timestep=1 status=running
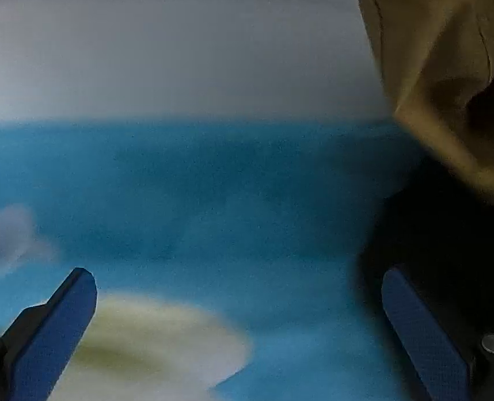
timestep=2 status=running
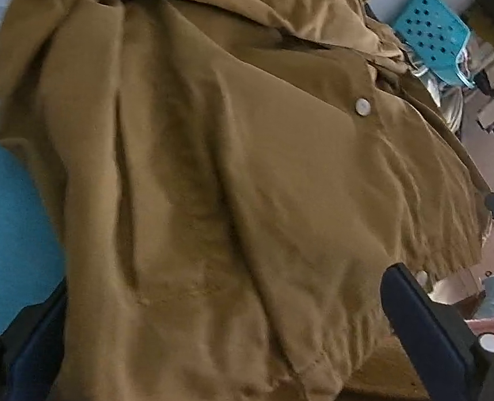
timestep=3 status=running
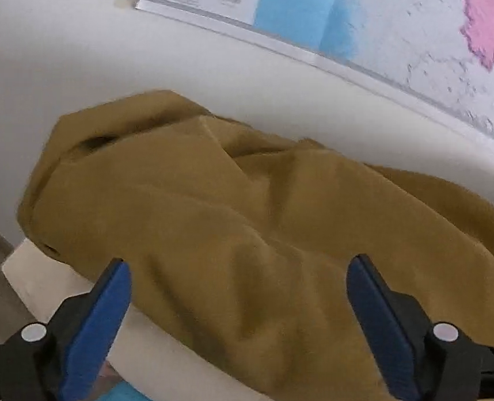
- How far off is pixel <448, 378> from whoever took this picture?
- 59 millimeters
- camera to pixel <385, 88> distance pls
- 307 millimeters
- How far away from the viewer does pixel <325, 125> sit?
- 352 millimeters
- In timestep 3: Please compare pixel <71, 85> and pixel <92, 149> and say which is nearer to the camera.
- pixel <92, 149>
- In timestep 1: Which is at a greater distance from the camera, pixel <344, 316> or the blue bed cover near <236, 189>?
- the blue bed cover near <236, 189>
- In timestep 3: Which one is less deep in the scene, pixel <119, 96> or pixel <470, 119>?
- pixel <470, 119>
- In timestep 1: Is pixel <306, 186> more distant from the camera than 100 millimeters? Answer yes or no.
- yes
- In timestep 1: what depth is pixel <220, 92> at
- 294 millimeters
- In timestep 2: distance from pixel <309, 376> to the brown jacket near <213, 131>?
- 103 millimeters
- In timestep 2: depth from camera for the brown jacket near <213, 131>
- 140 millimeters
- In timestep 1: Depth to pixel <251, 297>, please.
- 199 millimeters
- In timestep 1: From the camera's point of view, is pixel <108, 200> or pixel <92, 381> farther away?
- pixel <108, 200>
